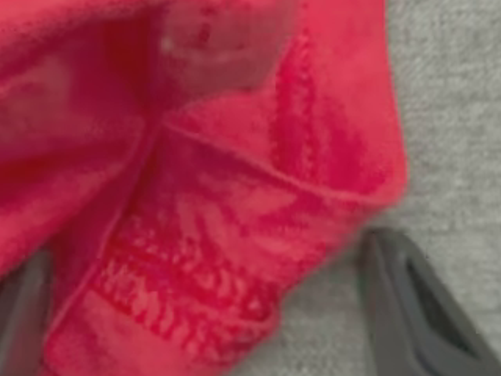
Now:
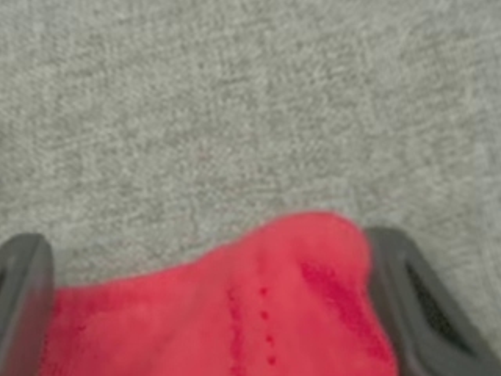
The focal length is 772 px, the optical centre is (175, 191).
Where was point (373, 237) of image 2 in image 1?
moved
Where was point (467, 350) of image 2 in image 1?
on the gripper
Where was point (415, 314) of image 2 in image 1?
on the gripper
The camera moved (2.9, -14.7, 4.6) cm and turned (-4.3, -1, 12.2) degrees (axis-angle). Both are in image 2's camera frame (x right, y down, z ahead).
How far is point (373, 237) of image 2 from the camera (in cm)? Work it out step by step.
In image 1: it moved, so can't triangulate
Depth ~ 9.4 cm
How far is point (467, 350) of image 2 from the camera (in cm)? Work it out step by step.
In image 1: it moves with the camera, so can't triangulate
Depth ~ 8.2 cm
